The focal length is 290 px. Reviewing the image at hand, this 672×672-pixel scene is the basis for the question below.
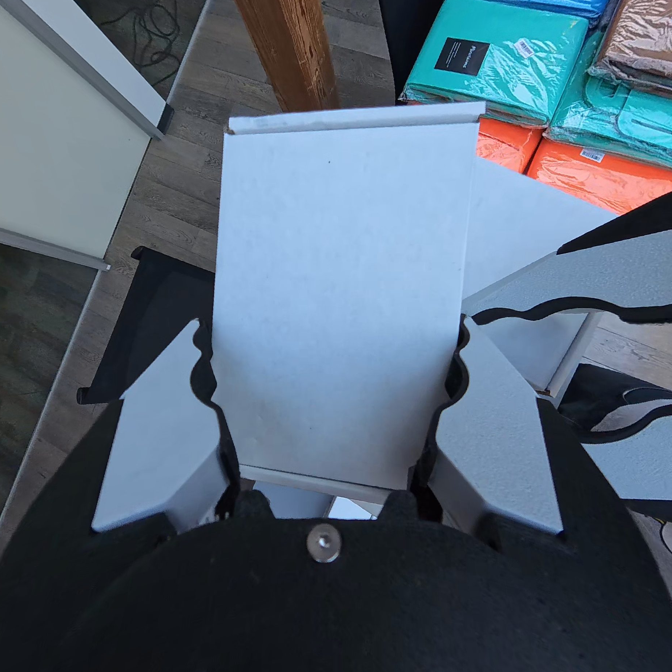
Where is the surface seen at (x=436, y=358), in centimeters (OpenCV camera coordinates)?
(3.9, 0.9, 11.5)

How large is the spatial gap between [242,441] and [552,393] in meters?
0.160

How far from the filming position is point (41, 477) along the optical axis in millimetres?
2059

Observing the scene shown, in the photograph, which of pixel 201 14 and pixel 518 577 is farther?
pixel 201 14

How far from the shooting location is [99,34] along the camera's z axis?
1.466 metres

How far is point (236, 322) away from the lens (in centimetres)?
12.8

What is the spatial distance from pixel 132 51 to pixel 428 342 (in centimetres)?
312.9

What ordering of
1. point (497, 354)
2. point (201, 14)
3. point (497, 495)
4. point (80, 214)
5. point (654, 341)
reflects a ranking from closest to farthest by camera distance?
point (497, 495) < point (497, 354) < point (654, 341) < point (80, 214) < point (201, 14)

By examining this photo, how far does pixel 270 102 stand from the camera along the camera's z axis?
1.850 meters

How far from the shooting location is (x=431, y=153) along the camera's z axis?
0.372 feet

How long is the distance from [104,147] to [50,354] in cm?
146.2

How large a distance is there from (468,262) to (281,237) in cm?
10.7

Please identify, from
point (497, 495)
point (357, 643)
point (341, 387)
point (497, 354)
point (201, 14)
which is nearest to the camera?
point (357, 643)

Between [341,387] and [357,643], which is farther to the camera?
[341,387]

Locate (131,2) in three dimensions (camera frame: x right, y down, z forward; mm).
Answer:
(-1429, -2328, 2063)

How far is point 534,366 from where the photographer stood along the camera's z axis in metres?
0.160

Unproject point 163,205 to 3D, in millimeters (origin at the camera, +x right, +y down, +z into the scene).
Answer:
(-1155, -871, 1963)

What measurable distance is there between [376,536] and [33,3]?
2.256m

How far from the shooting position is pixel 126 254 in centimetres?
200.3

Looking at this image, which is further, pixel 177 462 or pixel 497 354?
pixel 497 354

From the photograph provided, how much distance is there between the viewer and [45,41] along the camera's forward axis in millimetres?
1369

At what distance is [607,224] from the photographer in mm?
109

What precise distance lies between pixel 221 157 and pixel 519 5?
1.700m
